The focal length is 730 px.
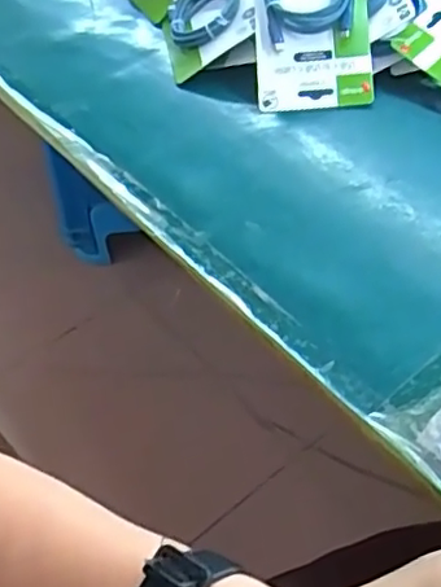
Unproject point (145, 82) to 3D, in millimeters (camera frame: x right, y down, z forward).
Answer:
(-70, -200, 691)

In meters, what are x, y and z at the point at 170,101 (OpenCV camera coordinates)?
(-0.045, -0.173, 0.654)

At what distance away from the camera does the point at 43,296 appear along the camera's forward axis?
6.371 feet

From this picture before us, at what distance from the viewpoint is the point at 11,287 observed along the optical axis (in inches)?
77.80

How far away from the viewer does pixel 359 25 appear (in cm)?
61.7

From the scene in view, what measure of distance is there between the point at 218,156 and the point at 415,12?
221 millimetres

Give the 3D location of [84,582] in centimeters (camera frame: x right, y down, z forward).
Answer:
(-5.4, 11.6, 29.9)

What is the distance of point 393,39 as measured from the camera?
61.8cm

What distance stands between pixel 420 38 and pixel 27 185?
1.501 m

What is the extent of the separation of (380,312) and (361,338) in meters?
0.025

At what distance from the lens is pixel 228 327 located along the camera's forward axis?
133.8 cm

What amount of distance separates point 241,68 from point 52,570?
483 mm

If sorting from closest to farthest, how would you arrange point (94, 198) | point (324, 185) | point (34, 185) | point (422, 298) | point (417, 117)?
point (422, 298) < point (324, 185) < point (417, 117) < point (94, 198) < point (34, 185)

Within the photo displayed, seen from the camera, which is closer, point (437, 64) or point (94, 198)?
point (437, 64)

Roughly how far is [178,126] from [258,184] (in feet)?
0.344

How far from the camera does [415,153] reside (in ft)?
1.871

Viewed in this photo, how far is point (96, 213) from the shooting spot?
144.1 cm

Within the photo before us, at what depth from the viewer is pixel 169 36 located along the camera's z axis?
0.717 meters

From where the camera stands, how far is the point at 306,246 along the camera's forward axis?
524 millimetres

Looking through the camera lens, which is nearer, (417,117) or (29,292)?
(417,117)

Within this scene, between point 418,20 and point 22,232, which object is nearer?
point 418,20

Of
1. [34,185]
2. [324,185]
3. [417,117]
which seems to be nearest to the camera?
[324,185]

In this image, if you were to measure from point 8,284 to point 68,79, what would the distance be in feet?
4.432
